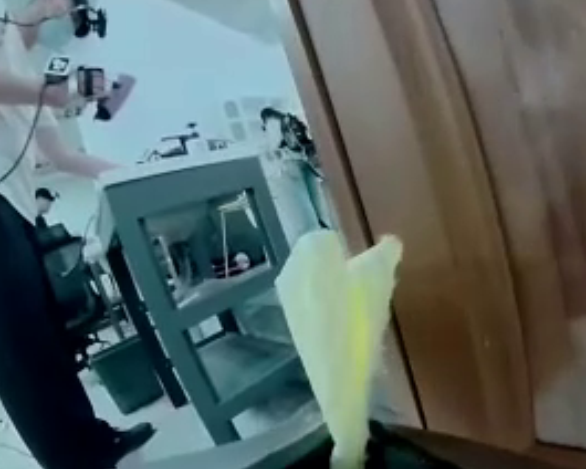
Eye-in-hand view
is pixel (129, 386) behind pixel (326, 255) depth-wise Yes
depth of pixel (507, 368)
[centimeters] Approx. 9.8 centimetres
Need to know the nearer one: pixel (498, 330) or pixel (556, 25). Pixel (556, 25)
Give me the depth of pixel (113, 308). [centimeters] Approx. 267.4 centimetres
